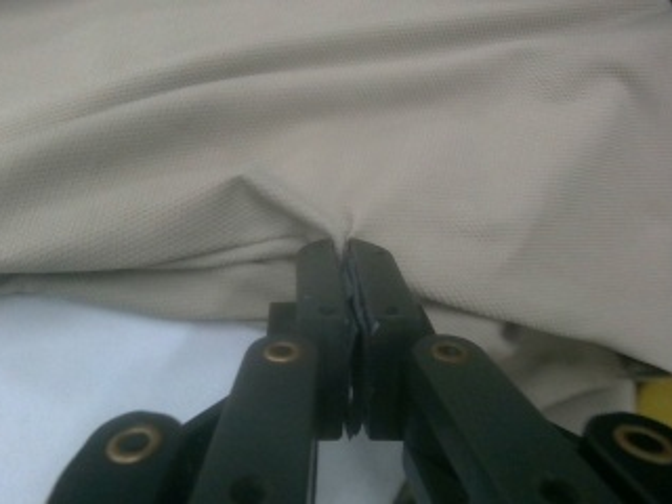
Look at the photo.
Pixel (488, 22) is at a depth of 141 mm.
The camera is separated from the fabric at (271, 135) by 120 mm.
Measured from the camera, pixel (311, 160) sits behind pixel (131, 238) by 25 mm.
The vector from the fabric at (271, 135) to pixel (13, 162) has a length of 60 mm.
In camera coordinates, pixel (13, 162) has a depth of 92 mm.
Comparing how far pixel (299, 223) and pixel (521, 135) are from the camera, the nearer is pixel (299, 223).
